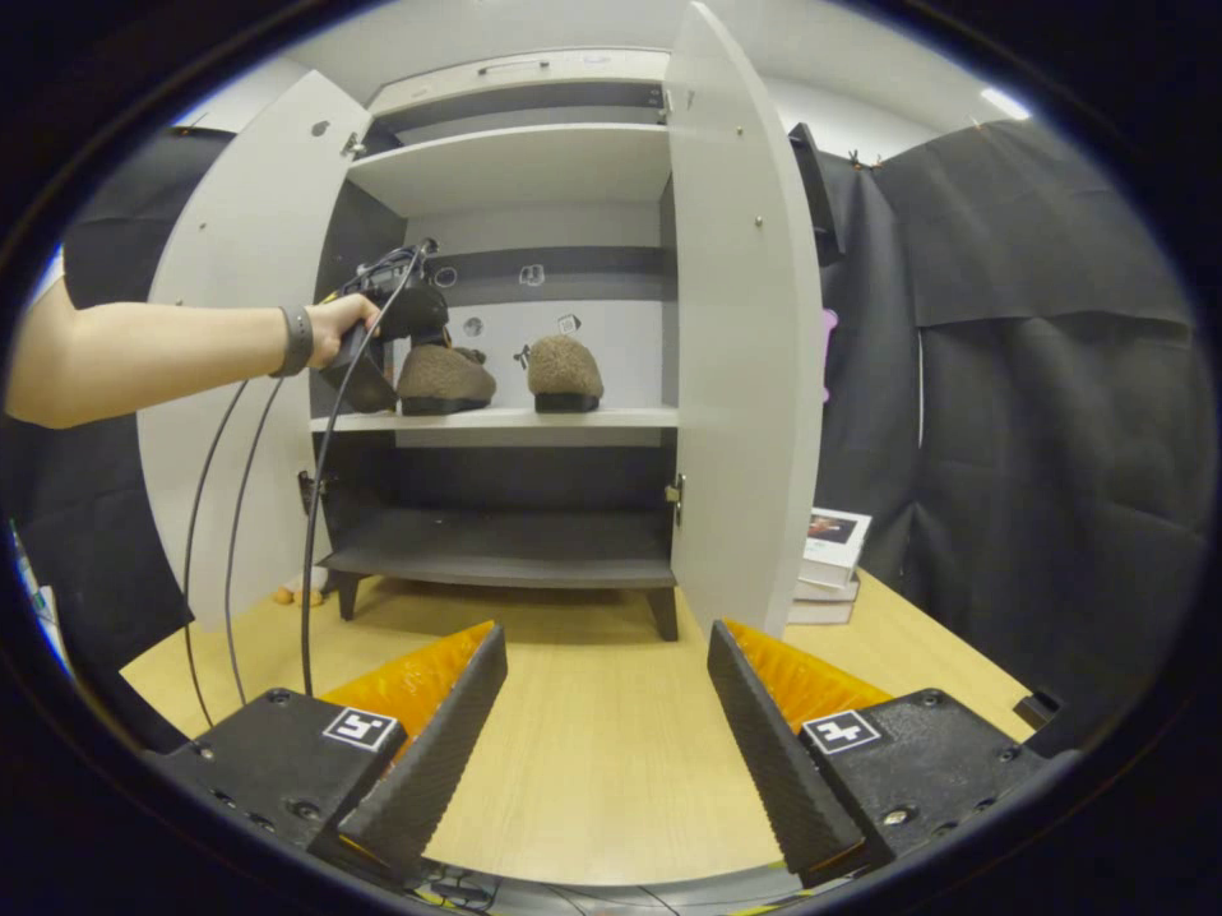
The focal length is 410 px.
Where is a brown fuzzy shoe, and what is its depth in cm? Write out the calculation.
Position in the image: (561, 374)
Edges: (527, 375), (598, 372)
Span in the image = sqrt((598 - 527)**2 + (375 - 372)**2) = 71 px
Actual span ~ 7.2 cm
Depth = focal length * actual span / span in the image = 410 * 7.2 / 71 = 41.6 cm
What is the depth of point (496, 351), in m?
0.68
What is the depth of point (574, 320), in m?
0.67
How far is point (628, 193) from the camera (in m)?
0.56
